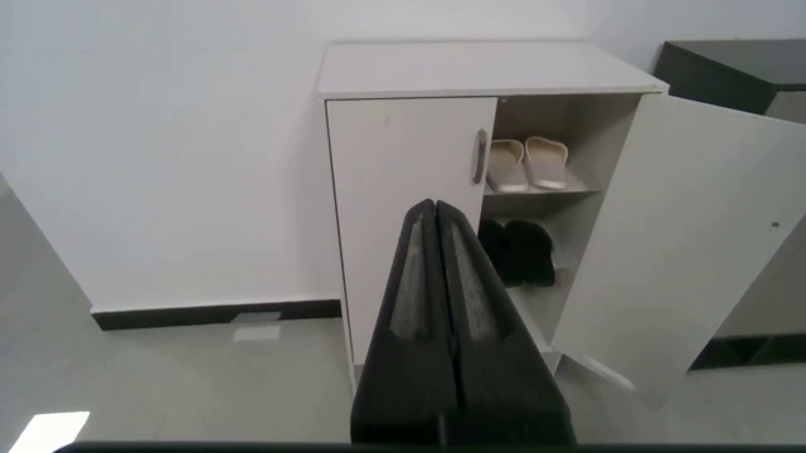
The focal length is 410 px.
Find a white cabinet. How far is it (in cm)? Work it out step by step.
Position in the image: (493, 69)
Edge pixels: (334, 186), (779, 242)
Apparent size = sqrt((779 - 334)^2 + (242 - 186)^2) = 449 px
Real size: about 69.5 cm
Distance = focal length * real size / apparent size = 410 * 69.5 / 449 = 63.5 cm
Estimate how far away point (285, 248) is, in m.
1.071
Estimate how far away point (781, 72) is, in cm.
67.2
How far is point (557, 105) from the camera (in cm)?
90.5
